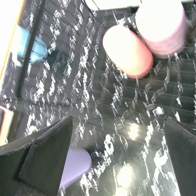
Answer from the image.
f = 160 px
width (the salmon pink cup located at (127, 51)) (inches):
2.8
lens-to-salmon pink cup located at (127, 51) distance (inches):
11.5
